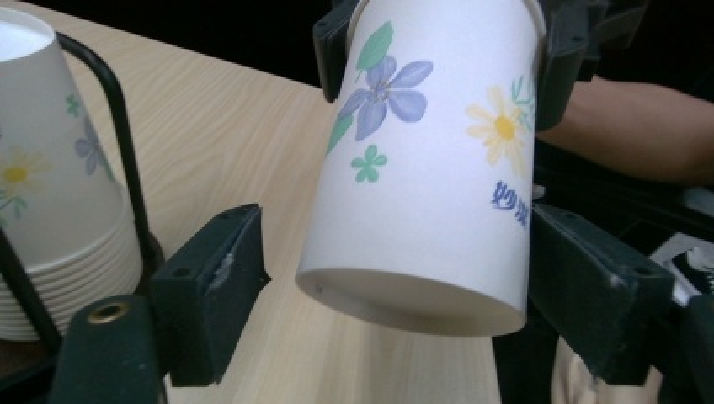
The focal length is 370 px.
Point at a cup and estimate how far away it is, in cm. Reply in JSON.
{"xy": [430, 159], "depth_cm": 7.8}
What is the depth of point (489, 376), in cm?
23.1
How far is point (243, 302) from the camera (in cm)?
8.7
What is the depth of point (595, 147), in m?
0.34
